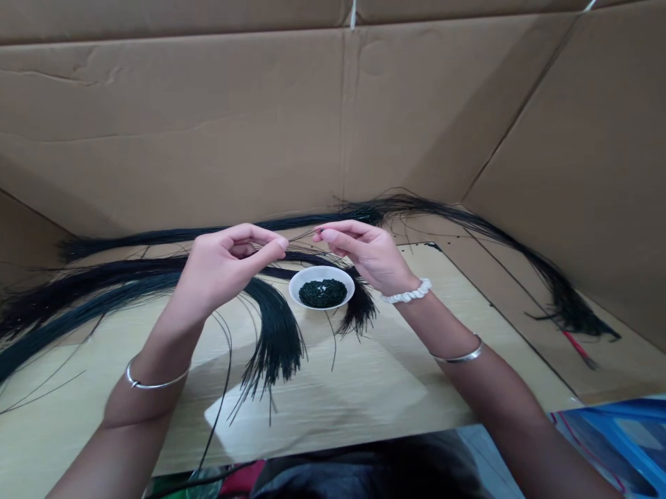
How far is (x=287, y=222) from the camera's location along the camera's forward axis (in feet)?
1.997

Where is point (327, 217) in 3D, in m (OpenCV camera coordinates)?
(-0.017, -0.117, 0.609)

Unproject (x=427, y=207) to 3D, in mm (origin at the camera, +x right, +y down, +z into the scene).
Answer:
(271, -164, 658)

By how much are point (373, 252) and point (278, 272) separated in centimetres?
30.5

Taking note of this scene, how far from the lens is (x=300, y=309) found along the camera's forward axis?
40.5 centimetres

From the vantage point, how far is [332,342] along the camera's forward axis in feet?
1.167

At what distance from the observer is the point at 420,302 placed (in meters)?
0.243

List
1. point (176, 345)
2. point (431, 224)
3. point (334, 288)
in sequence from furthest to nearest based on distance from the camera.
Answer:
point (431, 224) → point (334, 288) → point (176, 345)

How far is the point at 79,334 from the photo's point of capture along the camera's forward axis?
0.352m

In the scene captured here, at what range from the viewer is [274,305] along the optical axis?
40.2 centimetres

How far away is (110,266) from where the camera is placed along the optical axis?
452 millimetres

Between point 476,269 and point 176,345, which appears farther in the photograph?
point 476,269

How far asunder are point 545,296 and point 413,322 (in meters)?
0.350

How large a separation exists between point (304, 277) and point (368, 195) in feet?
1.140

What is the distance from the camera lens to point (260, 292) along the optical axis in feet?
1.397

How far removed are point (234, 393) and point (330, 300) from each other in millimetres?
227

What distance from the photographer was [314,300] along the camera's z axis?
0.404 meters

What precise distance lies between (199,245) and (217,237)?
0.053 ft

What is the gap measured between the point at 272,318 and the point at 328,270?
15.9 cm

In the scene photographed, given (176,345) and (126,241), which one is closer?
(176,345)

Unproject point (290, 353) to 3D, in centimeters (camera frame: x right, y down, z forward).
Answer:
(-6.8, 22.0, 33.8)

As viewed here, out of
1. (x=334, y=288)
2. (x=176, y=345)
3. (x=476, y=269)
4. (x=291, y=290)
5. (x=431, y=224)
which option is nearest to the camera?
(x=176, y=345)
